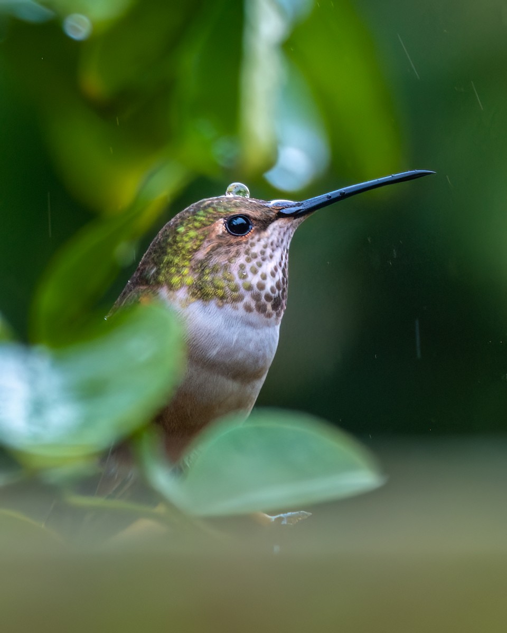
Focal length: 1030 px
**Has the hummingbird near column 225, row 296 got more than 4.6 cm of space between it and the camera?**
yes

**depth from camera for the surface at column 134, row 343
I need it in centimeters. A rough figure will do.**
The surface at column 134, row 343 sits about 8 cm away.

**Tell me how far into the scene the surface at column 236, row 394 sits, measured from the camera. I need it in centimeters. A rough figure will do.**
Depth: 11 cm.

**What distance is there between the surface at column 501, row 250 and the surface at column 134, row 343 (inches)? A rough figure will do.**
The distance is about 2 in.

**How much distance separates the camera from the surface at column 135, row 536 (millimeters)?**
It's roughly 78 mm from the lens.

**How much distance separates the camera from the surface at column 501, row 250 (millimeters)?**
It's about 123 mm away.

